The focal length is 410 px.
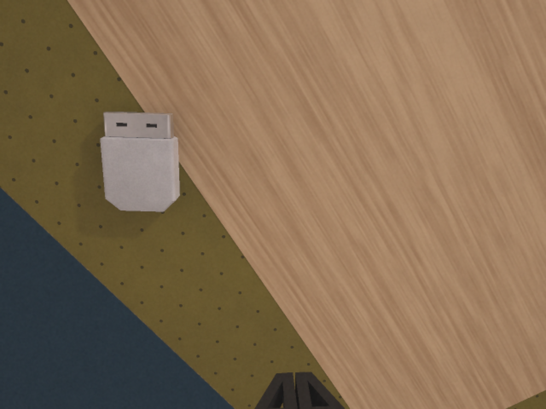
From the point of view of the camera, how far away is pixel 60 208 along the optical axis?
20.6 cm

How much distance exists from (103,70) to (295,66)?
88 mm

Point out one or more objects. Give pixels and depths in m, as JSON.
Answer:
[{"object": "plug", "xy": [140, 160], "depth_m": 0.186}]

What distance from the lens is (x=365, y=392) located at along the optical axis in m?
0.24

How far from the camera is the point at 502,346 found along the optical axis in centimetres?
23.0

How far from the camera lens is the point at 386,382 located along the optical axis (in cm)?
23.6

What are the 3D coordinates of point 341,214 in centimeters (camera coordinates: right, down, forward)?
(3.5, 0.5, 20.7)

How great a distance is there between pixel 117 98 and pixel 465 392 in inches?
9.74

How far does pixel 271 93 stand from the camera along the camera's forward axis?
0.625ft

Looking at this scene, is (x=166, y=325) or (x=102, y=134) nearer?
(x=102, y=134)

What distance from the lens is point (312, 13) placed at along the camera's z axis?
0.18 meters

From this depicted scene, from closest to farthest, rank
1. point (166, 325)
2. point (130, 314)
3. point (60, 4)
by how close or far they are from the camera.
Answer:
point (60, 4) → point (166, 325) → point (130, 314)

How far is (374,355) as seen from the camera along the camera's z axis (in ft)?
0.76

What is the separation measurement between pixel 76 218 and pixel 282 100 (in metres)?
0.12

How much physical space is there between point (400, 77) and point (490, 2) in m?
0.05

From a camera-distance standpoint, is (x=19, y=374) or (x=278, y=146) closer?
(x=278, y=146)

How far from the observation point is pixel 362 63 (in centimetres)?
18.7

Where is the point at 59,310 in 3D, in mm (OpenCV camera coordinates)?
(-603, 300, 1161)
